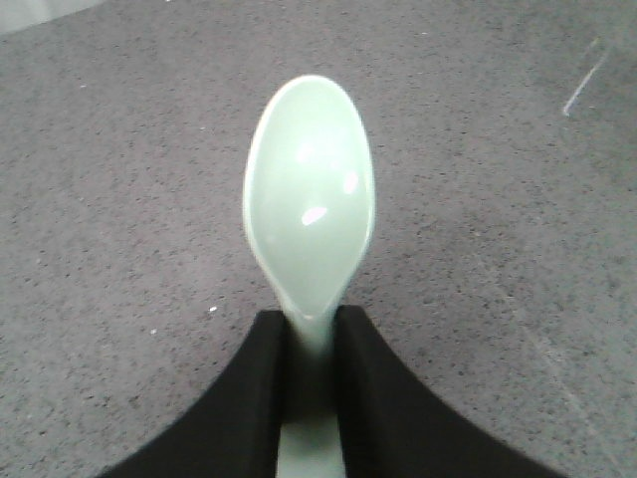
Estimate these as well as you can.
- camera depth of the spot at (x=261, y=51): 49.5 centimeters.
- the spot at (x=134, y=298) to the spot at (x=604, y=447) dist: 35.1 centimeters.
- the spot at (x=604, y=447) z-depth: 33.5 centimeters.
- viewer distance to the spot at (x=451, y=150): 43.6 centimeters.
